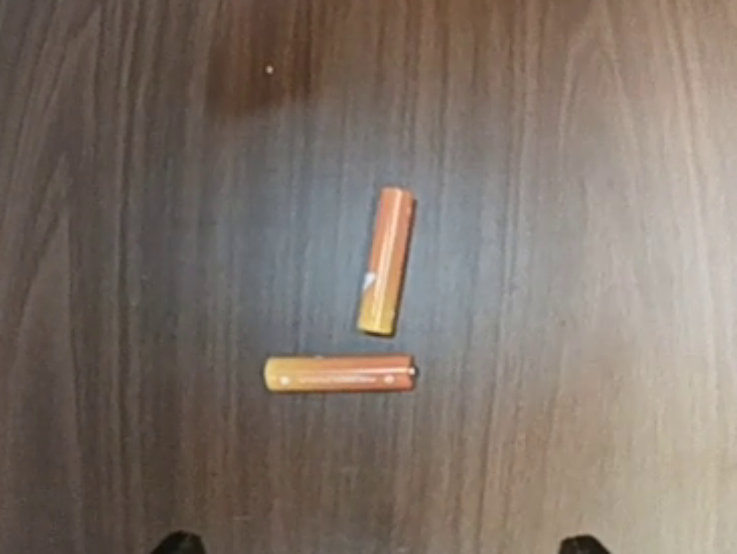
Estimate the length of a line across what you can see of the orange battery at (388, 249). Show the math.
Real size: about 4.4 cm
Edges: (374, 334), (399, 189)
Size in pixels = sqrt((399 - 374)^2 + (334 - 189)^2) = 147 px
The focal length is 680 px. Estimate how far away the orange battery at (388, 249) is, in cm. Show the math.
Depth = focal length * real size / size in pixels = 680 * 4.4 / 147 = 20.4 cm
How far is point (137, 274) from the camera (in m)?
0.22
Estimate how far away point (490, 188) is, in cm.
20.5
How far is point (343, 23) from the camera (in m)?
0.22
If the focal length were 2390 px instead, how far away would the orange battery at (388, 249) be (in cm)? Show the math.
Depth = focal length * real size / size in pixels = 2390 * 4.4 / 147 = 71.5 cm
